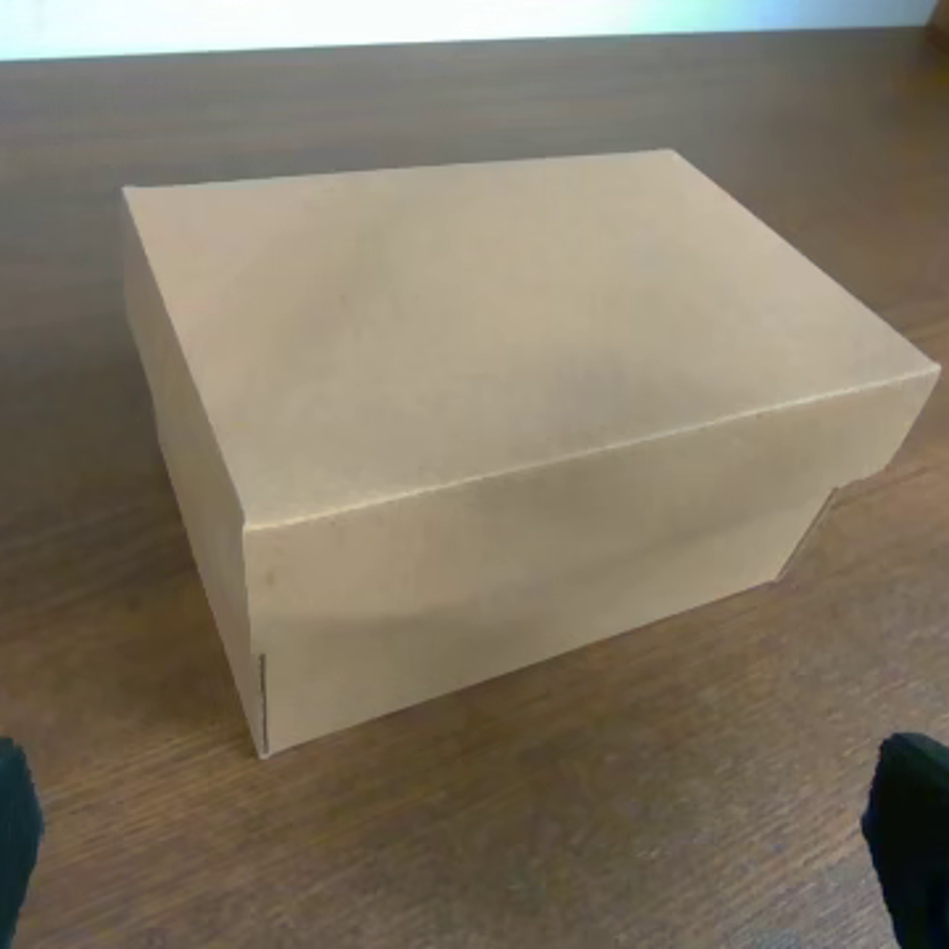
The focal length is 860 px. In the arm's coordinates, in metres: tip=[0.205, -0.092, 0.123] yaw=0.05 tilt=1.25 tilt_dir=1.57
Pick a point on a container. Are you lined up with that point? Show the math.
Container: at (515, 396)
Where the gripper would land if lowered vertically: below the picture
Offset right in the picture ≈ 0.019 m
Offset up in the picture ≈ 0.111 m
Picture right, in the arm's axes = (cos(yaw), sin(yaw)) = (cos(0.05), sin(0.05)) = (0.999, 0.050)
Picture up, in the arm's axes = (-sin(yaw), cos(yaw)) = (-0.050, 0.999)
Move = offset right × picture right + offset up × picture up = 0.019 × (0.999, 0.050) + 0.111 × (-0.050, 0.999) = (0.013, 0.112) m
New position = tip + move = (0.205, -0.092) + (0.013, 0.112) = (0.218, 0.020) m
Distance to move = √(0.013² + 0.112²) = 0.113 m
Lined up (within 0.02 m)? 0.113 ≥ 0.02, so no
